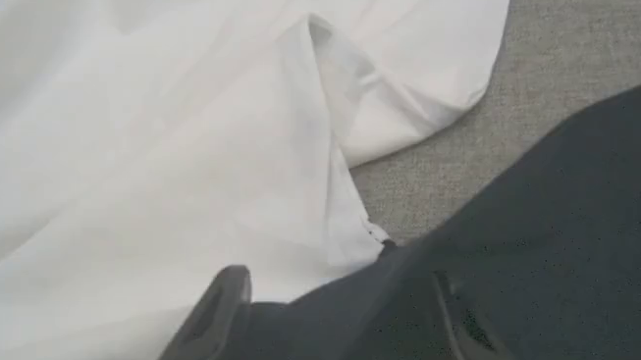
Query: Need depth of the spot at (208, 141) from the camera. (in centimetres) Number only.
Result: 16.0
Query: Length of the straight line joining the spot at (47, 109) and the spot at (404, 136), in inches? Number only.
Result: 6.2
